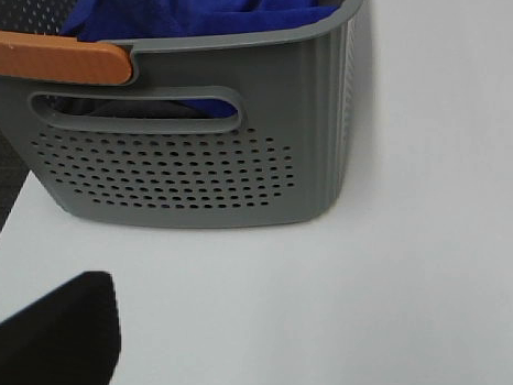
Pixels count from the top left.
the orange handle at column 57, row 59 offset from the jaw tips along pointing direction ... 179 mm
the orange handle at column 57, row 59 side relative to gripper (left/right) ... left
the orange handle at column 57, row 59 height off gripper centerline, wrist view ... up by 24 mm
